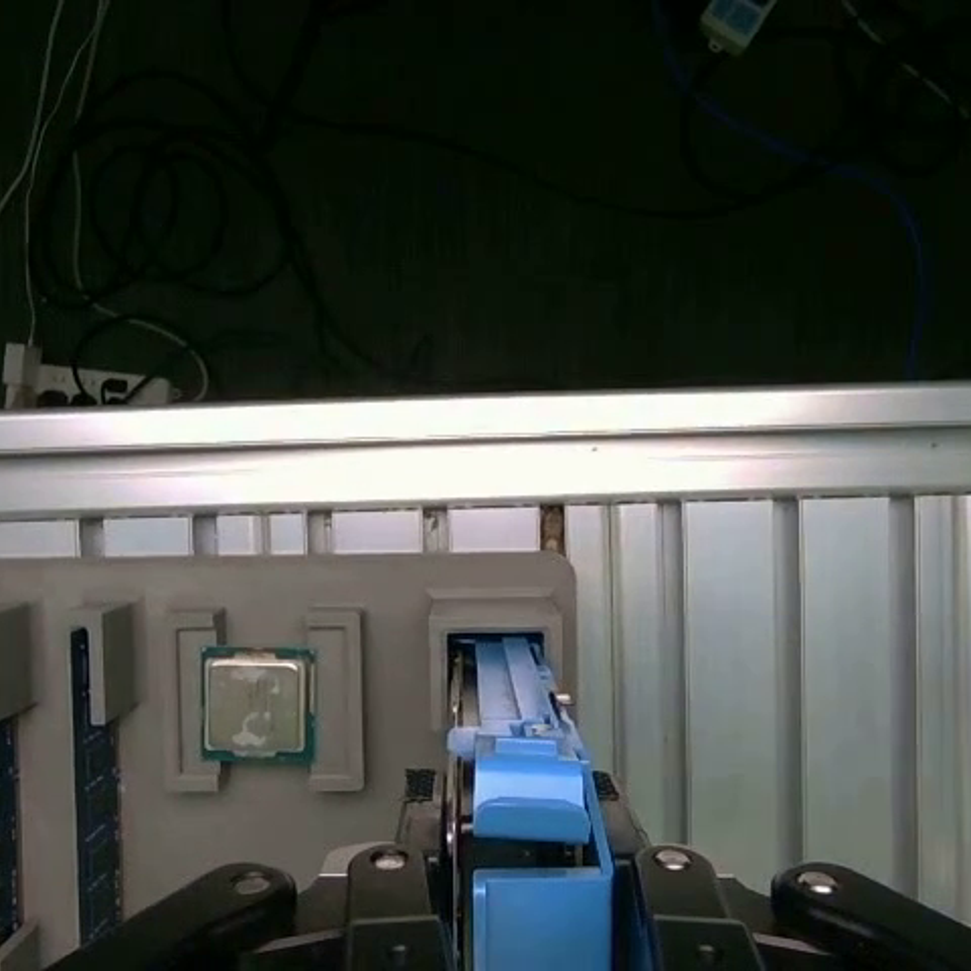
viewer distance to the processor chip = 256 millimeters.
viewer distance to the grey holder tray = 267 millimeters.
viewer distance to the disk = 189 millimeters.
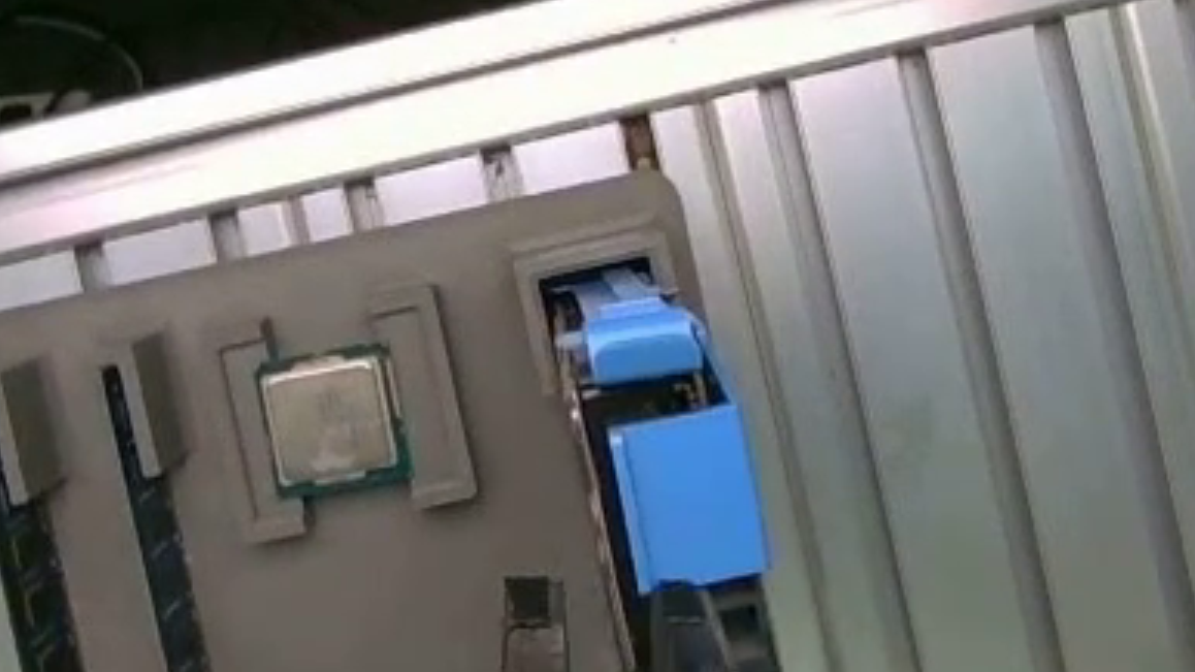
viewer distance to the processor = 326 millimeters.
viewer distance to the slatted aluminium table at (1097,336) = 344 millimeters.
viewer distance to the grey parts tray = 338 millimeters.
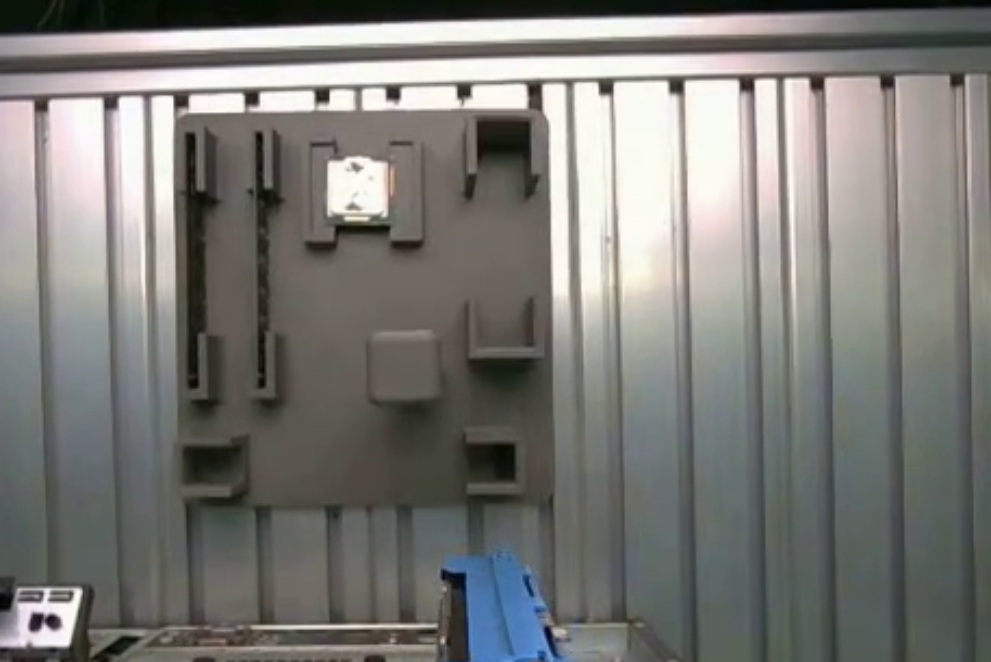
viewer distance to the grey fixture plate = 472 millimeters.
